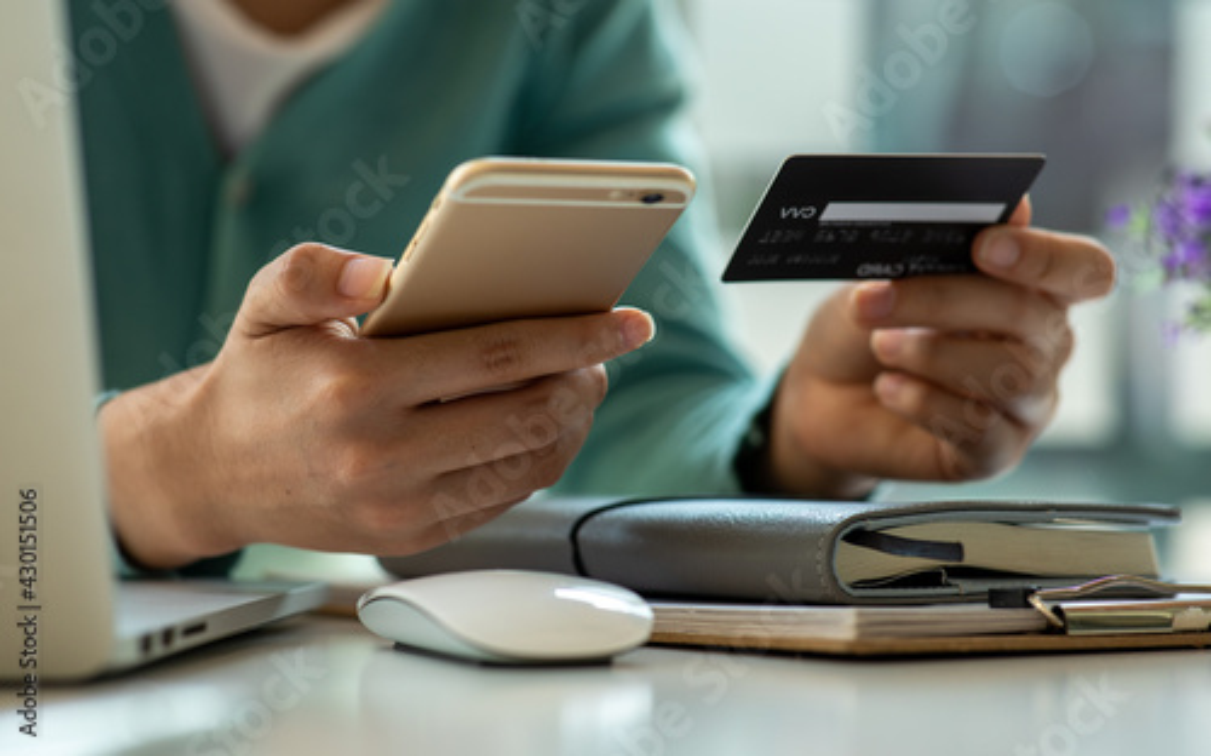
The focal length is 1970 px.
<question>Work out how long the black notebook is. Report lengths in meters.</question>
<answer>approximately 0.241 m</answer>
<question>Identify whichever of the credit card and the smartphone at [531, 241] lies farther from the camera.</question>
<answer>the credit card</answer>
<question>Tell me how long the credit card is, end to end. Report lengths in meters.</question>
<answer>approximately 0.105 m</answer>
